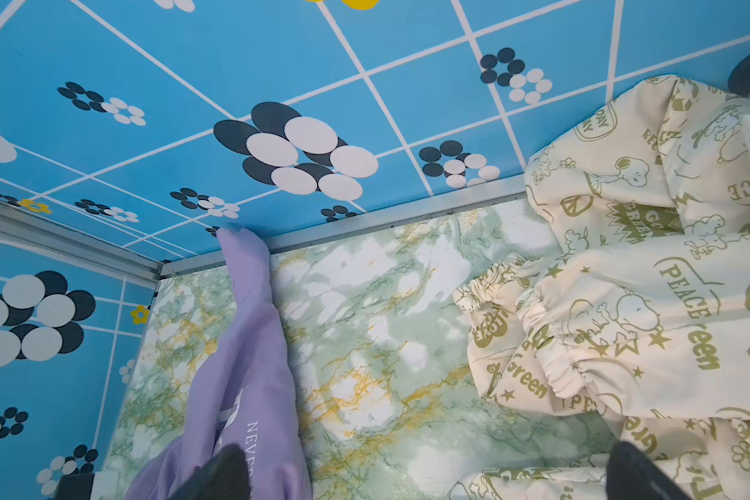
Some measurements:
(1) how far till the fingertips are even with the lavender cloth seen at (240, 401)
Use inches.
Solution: Approximately 10.1 in.
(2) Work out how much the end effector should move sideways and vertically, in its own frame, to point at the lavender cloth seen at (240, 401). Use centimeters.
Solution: The gripper should go 19.6 cm left and 26.4 cm down.
